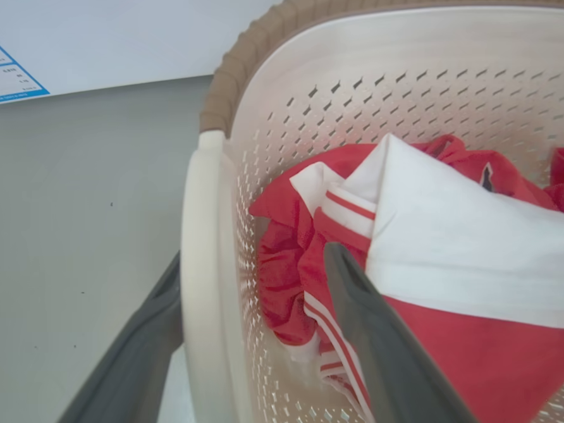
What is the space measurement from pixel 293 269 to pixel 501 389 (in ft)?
0.405

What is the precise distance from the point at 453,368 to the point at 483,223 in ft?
0.248

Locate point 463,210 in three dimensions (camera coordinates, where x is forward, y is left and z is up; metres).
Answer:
(0.156, -0.090, 0.001)

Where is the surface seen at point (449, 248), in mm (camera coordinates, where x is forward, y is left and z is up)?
(157, -83, -19)

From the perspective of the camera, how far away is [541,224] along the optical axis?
0.511ft

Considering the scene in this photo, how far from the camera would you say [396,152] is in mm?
157

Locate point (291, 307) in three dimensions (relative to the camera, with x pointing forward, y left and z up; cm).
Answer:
(19.4, -0.5, -6.0)

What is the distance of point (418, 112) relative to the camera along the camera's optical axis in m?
0.197

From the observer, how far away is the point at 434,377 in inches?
2.48

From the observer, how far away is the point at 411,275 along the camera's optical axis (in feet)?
0.513

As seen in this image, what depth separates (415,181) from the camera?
0.516ft

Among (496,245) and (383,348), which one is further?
(496,245)

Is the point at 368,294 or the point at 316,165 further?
the point at 316,165

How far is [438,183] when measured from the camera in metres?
0.157

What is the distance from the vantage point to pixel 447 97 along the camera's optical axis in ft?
0.631

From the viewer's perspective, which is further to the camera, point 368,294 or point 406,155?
point 406,155

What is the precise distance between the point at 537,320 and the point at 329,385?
0.121 m

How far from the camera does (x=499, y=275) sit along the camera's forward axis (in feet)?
0.513

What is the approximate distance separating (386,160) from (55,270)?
24.1 centimetres

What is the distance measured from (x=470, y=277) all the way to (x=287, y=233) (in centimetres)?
10.0
